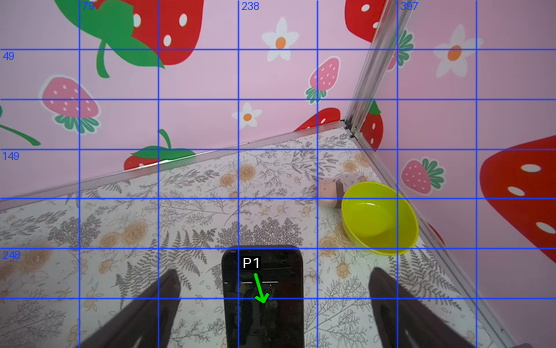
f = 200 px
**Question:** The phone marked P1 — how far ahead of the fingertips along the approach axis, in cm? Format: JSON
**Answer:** {"answer_cm": 4.4}

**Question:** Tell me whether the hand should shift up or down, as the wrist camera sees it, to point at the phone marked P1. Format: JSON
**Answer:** {"answer": "down"}

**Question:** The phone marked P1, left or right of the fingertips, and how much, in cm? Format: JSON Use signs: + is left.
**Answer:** {"left_cm": 0.9}

